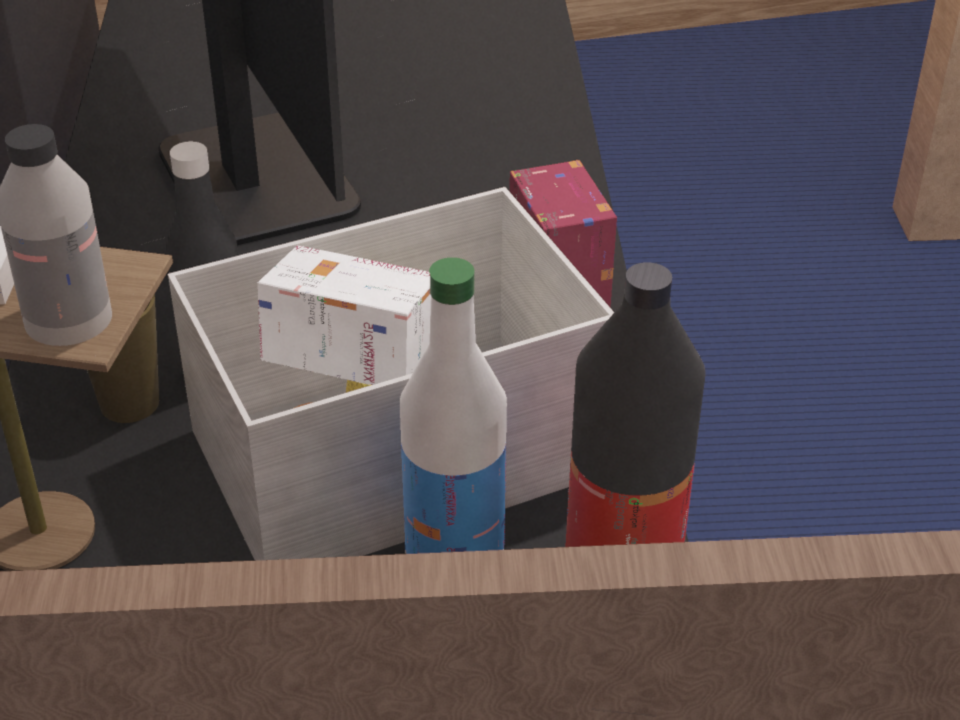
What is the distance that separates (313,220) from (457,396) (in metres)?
0.57

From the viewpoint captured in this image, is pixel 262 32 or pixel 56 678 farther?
pixel 262 32

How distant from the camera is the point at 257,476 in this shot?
3.687 ft

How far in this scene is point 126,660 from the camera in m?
0.53

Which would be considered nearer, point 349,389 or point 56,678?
point 56,678

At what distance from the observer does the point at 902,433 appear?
2.62 metres

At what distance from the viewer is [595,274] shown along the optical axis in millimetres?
1323

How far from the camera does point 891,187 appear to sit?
321.1cm

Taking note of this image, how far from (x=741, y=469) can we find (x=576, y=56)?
0.94 m

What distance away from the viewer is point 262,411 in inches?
53.29

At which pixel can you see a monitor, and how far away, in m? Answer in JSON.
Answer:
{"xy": [303, 99], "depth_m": 1.362}

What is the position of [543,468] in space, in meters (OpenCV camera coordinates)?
(0.052, 0.089, 1.258)

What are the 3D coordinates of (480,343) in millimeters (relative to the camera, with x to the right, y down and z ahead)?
(0, -15, 1421)

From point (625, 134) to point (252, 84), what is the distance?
1.68 meters

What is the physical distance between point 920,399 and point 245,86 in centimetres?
156.9

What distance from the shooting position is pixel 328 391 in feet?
4.51

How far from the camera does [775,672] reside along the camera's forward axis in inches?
21.85

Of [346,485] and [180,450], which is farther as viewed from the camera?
[180,450]
